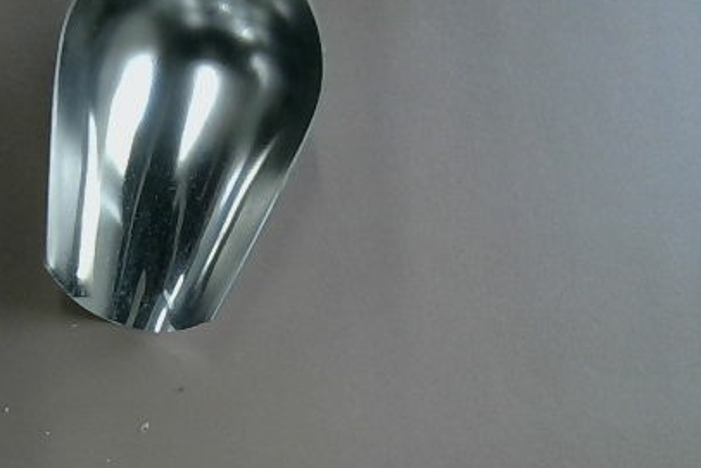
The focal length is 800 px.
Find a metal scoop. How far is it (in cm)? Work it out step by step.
Location: (190, 69)
Edge pixels: (54, 114), (299, 145)
Apparent span = sqrt((299 - 54)**2 + (145 - 114)**2) = 247 px
True span ~ 9.2 cm
Distance from the camera = focal length * true span / apparent span = 800 * 9.2 / 247 = 29.8 cm
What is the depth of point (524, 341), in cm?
33.7
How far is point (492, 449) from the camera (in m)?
0.335
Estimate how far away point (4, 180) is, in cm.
32.4
